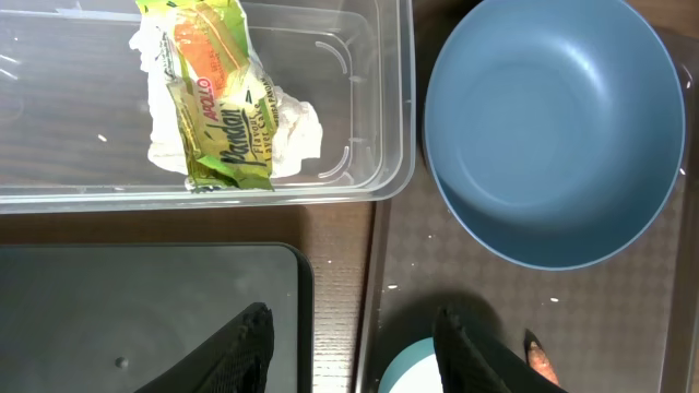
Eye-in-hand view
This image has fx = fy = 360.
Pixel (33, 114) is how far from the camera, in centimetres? Roughly 24.2 cm
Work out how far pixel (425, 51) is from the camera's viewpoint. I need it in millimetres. Roughly 281 mm
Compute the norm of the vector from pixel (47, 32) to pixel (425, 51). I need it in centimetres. Roughly 27.1 cm
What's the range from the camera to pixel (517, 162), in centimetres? Roughly 29.6 cm
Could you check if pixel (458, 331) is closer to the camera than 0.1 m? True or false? True
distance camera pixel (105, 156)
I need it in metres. Roughly 0.249 m
